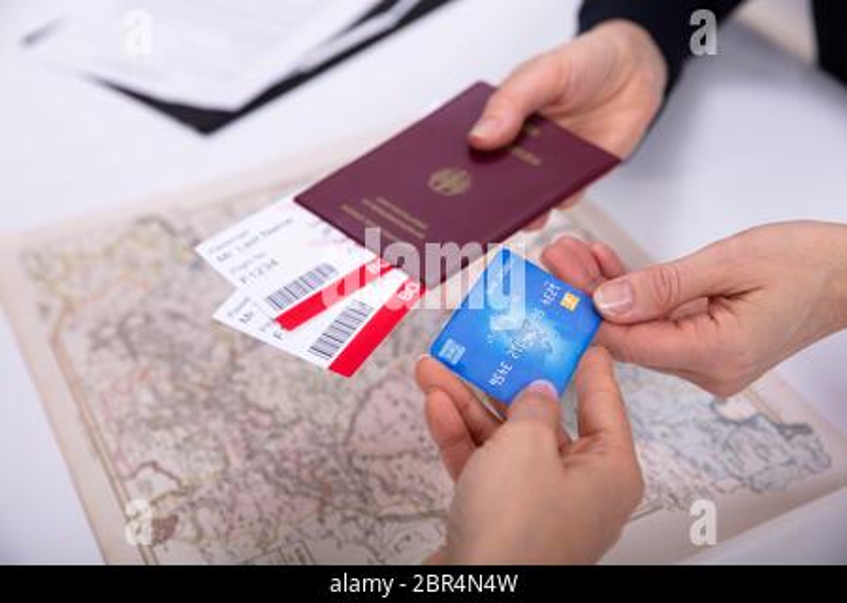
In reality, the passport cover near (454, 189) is 2.8 inches wide.
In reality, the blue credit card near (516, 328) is 2.4 inches wide.
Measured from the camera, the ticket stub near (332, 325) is 20.1 inches away.
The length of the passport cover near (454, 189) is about 5.5 inches.
